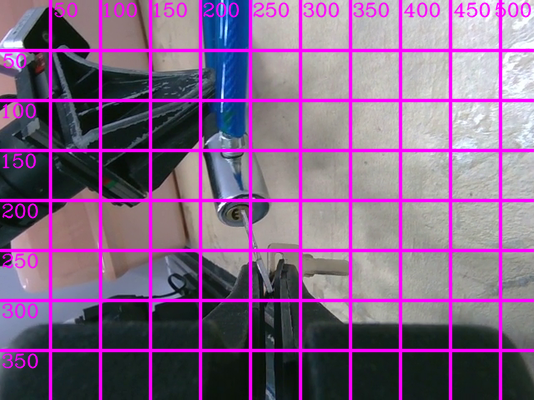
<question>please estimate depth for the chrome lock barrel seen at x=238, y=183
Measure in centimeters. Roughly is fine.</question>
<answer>roughly 16cm</answer>
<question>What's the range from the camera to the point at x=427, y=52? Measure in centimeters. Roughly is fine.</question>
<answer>roughly 12cm</answer>
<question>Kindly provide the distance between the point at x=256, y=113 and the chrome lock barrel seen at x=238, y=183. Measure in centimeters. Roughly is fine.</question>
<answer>roughly 10cm</answer>
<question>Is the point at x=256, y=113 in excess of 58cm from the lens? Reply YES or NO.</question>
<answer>NO</answer>
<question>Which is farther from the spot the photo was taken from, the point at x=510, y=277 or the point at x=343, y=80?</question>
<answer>the point at x=343, y=80</answer>
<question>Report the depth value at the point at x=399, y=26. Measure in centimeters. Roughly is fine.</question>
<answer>roughly 13cm</answer>
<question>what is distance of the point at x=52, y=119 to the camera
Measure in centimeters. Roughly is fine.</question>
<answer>roughly 21cm</answer>
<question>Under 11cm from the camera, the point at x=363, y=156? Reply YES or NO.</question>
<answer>NO</answer>
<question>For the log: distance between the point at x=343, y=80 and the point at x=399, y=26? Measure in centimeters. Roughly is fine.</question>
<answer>roughly 4cm</answer>
